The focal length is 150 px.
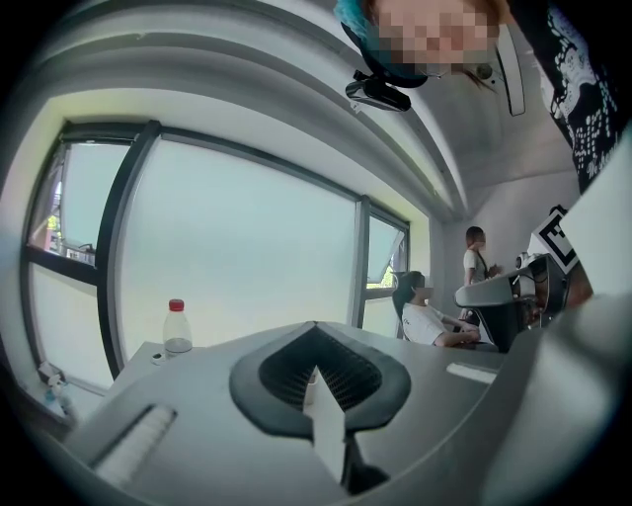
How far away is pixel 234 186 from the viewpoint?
79.3 cm

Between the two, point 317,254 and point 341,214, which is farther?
point 341,214

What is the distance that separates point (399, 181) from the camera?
120.5cm

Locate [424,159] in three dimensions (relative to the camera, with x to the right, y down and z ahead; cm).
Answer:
(86.4, -71.4, 92.5)

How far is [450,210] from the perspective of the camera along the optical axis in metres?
1.71

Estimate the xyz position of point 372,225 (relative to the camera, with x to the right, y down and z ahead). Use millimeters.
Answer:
(635, -260, 1587)

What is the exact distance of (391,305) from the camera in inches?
63.32

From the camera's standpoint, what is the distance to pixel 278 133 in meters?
0.68

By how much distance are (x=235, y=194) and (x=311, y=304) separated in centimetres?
89.8

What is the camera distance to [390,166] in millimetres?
1115

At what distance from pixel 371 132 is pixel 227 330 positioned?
1.53m

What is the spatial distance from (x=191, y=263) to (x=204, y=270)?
0.272 ft

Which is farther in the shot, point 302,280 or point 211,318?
point 302,280

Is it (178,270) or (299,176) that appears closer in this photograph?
(178,270)

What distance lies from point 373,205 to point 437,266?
4.591ft

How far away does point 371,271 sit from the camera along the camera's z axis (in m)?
1.71

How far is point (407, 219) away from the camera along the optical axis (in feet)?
5.75
